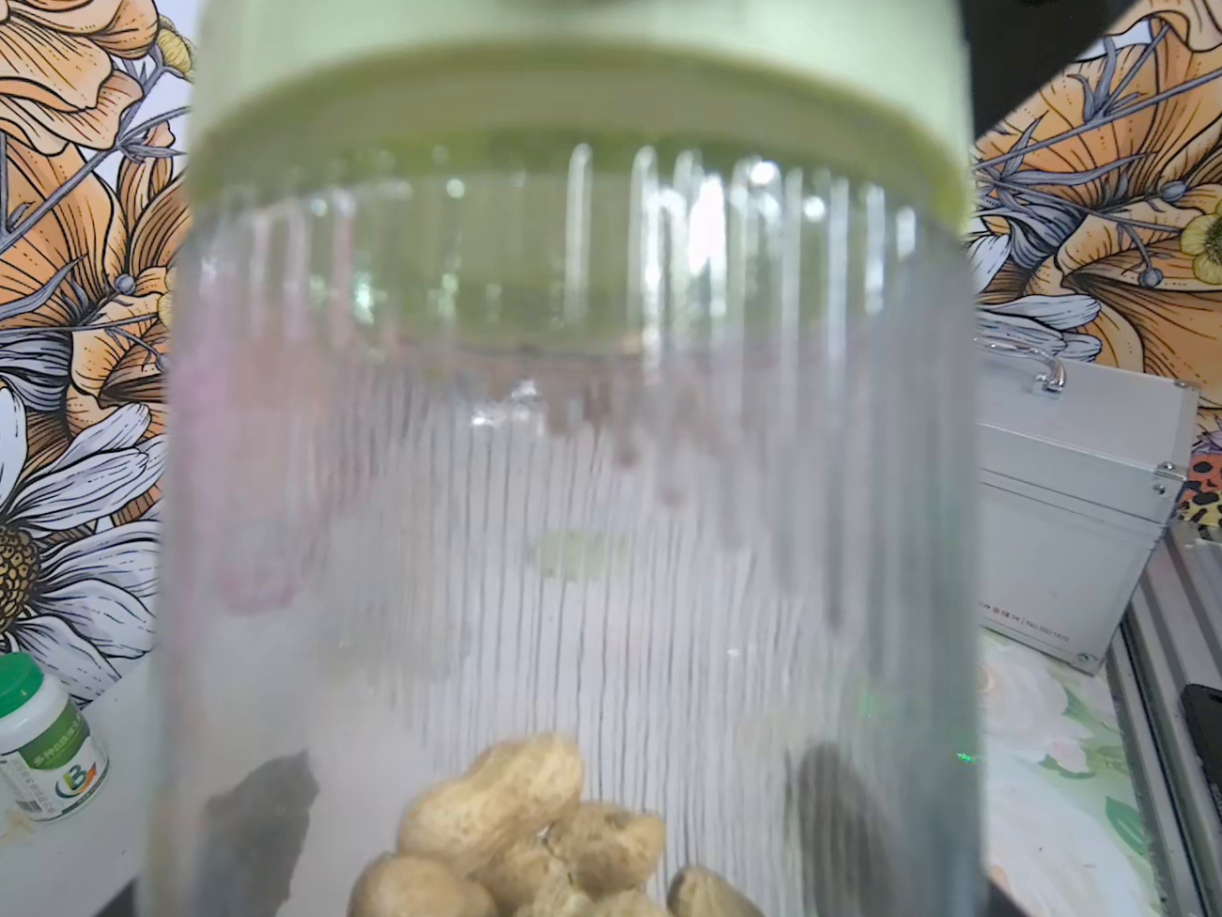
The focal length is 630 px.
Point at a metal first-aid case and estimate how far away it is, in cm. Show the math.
Location: (1082, 430)
Edge pixels: (1030, 643), (1093, 365)
Size in pixels = √((1093 − 1030)² + (643 − 365)²) = 285 px
Physical size ≈ 21.1 cm
Depth = focal length × physical size / size in pixels = 630 × 21.1 / 285 = 46.6 cm
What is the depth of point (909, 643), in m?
0.069
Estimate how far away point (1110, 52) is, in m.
0.482
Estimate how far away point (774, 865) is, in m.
0.065
